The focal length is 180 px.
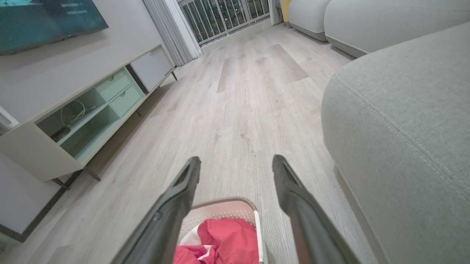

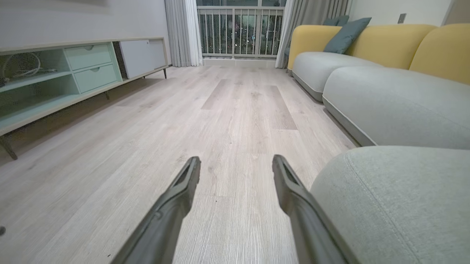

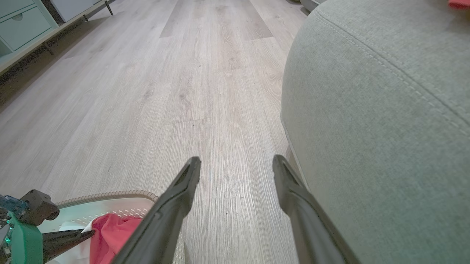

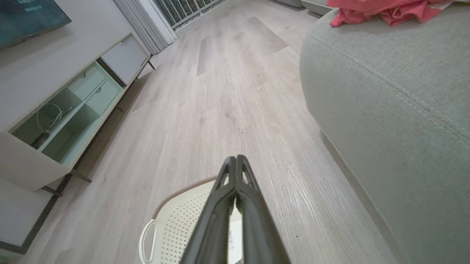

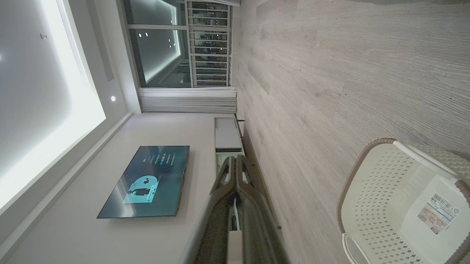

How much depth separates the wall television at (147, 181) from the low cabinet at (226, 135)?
About 359 mm.
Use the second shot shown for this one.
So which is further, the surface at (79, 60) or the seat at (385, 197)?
The surface at (79, 60).
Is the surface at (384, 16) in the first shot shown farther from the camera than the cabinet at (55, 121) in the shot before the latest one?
No.
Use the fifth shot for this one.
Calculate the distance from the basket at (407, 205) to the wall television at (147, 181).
About 2284 mm.
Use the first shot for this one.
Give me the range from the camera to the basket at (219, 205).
About 542 mm.
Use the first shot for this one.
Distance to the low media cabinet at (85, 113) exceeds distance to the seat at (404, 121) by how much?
About 1163 mm.
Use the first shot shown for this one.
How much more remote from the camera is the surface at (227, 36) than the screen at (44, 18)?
About 2370 mm.
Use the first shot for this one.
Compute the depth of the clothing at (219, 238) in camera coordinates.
About 495 mm.
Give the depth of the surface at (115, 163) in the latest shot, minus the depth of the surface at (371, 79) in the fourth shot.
2308 mm.
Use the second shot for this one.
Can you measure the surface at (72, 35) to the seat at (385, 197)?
About 2295 mm.
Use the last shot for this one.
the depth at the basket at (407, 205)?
About 451 mm.
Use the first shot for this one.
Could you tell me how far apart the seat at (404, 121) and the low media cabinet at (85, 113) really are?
About 1841 mm.
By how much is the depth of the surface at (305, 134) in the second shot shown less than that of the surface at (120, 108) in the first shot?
413 mm.
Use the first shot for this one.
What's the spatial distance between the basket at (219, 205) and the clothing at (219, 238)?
About 85 mm.
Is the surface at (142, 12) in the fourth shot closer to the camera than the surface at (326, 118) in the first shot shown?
No.
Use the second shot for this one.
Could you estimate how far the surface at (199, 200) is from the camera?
About 696 mm.
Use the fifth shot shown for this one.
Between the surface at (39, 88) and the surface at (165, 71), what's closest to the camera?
The surface at (39, 88).
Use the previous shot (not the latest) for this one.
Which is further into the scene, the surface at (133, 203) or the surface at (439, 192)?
The surface at (133, 203).
